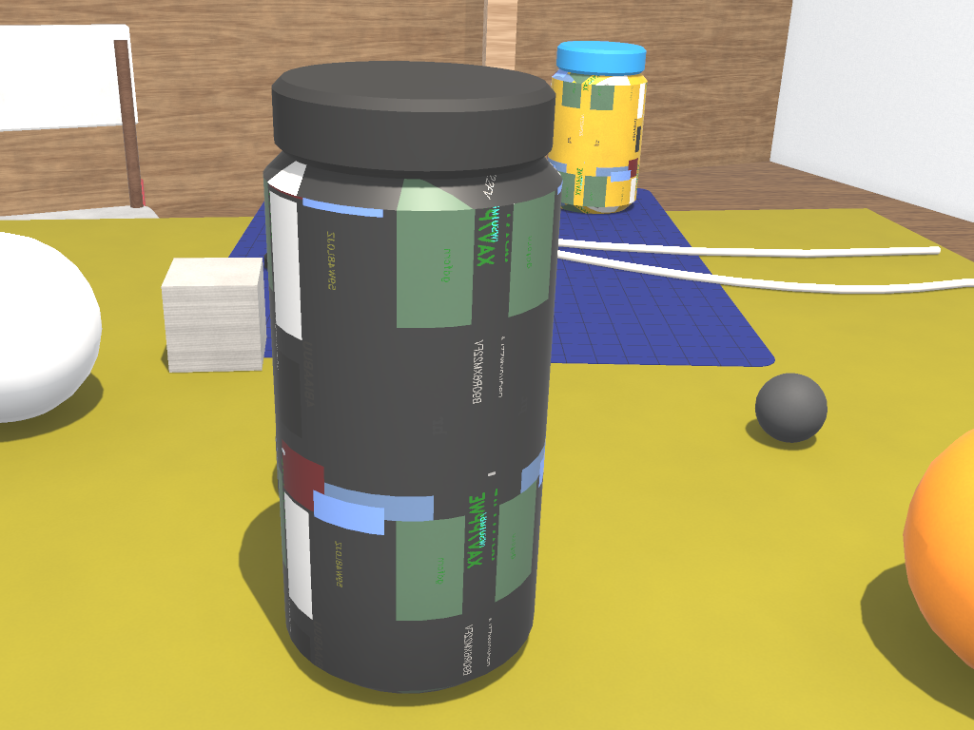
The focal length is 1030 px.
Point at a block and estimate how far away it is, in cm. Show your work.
Pixel: (215, 314)
Edges: (212, 258), (215, 371)
Apparent span = sqrt((215 - 212)^2 + (371 - 258)^2) = 113 px
Actual span: about 4.8 cm
Distance from the camera = focal length * actual span / apparent span = 1030 * 4.8 / 113 = 43.8 cm
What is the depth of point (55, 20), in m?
3.542
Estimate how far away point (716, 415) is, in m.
0.397
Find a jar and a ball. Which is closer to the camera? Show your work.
Jar: at (598, 124), depth: about 63.7 cm
Ball: at (790, 408), depth: about 36.4 cm
Depths: 36.4 < 63.7
Answer: ball
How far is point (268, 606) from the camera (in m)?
0.278
